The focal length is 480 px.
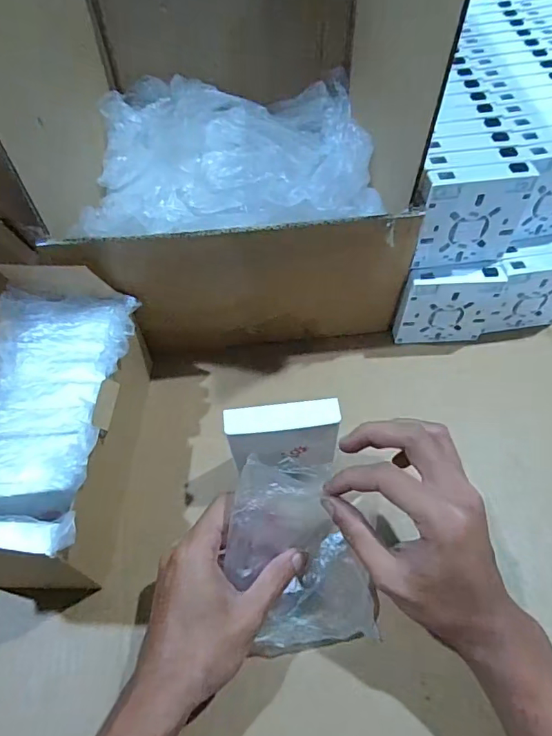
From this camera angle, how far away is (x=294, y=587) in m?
0.346

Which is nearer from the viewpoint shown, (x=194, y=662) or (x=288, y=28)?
(x=194, y=662)

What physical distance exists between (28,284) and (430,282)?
0.338 meters

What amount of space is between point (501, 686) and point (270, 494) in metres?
0.173

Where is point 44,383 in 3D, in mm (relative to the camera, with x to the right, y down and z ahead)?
(-175, 12, 363)

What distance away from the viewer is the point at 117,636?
35.5cm

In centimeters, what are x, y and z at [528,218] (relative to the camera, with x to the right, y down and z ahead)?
(23.2, -13.8, 44.4)

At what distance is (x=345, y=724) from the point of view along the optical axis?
32.2 centimetres

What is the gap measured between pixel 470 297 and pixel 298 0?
36.3cm

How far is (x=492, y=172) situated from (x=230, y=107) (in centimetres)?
28.7

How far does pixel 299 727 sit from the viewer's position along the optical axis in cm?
32.3

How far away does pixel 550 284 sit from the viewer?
458 mm

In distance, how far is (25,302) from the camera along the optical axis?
38.7 cm

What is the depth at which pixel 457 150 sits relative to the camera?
1.297 feet

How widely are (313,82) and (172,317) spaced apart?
1.137ft

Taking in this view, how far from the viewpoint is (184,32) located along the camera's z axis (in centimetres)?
51.8

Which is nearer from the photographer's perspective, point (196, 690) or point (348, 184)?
point (196, 690)

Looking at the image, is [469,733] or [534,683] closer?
[534,683]

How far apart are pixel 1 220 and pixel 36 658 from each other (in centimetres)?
33.6

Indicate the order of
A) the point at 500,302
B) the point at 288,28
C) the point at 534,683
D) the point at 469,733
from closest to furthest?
the point at 534,683 → the point at 469,733 → the point at 500,302 → the point at 288,28

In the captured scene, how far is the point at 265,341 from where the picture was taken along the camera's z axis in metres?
0.487

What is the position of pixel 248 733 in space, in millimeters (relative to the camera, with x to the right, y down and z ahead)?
(-19, 243, 321)

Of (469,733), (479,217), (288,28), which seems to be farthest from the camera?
(288,28)
